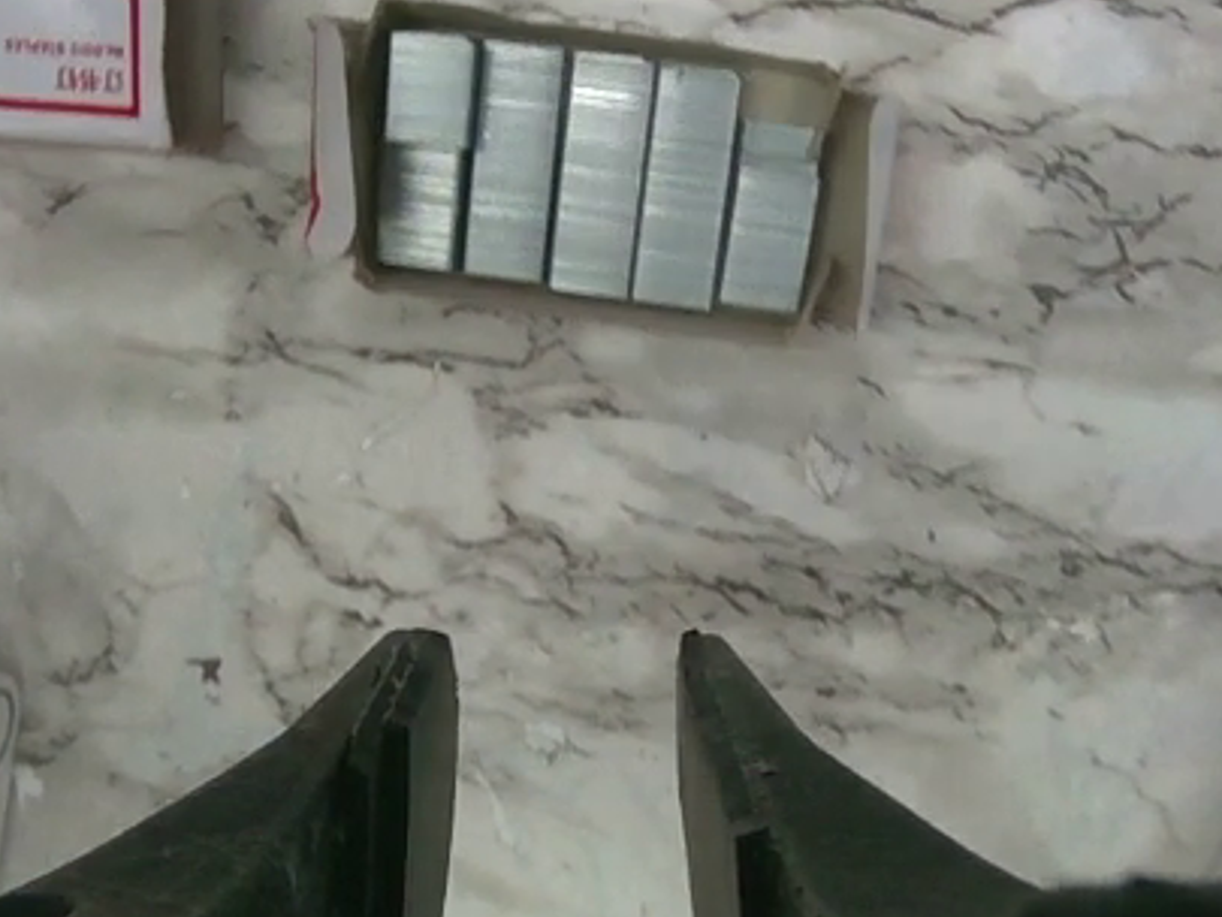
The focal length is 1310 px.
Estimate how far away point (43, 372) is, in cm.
22.2
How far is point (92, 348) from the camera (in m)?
0.220
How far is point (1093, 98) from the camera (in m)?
0.190
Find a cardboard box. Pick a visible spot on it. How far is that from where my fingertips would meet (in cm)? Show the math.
Where the fingertips would meet: at (561, 659), depth: about 14.9 cm
Cardboard box: at (792, 92), depth: about 19.1 cm
Forward = object depth - fingertip depth = 19.1 - 14.9 = 4.2 cm
Right of the fingertips: about 3.2 cm
Down from the fingertips: about -7.8 cm
Total distance = sqrt(forward^2 + right^2 + down^2) = sqrt(4.2^2 + 3.2^2 + (-7.8)^2) = 9.4 cm
